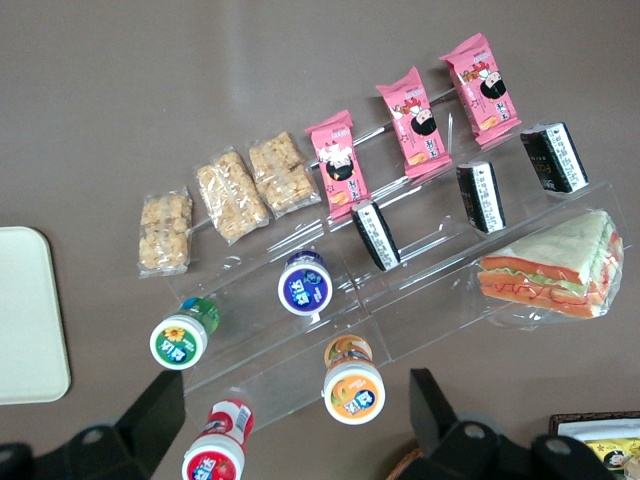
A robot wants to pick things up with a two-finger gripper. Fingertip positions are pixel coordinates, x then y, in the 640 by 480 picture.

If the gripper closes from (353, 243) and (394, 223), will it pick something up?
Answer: Yes

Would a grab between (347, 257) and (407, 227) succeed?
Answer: Yes

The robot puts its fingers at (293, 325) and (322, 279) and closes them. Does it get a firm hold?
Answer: No

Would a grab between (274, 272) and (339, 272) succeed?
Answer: Yes

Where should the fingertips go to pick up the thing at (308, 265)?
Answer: [[272, 277], [341, 286]]

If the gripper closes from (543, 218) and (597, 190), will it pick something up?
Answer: No

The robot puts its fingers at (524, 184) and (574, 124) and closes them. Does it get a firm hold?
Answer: Yes

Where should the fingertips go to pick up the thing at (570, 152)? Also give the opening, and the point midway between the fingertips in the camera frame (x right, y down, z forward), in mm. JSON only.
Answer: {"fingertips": [[523, 174], [577, 145]], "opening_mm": 69, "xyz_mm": [260, -93, 439]}

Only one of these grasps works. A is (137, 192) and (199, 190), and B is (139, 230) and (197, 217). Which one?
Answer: B

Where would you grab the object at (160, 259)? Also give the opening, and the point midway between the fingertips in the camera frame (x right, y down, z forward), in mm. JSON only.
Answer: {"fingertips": [[137, 234], [200, 229]], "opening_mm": 86, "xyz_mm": [-212, -12, 524]}

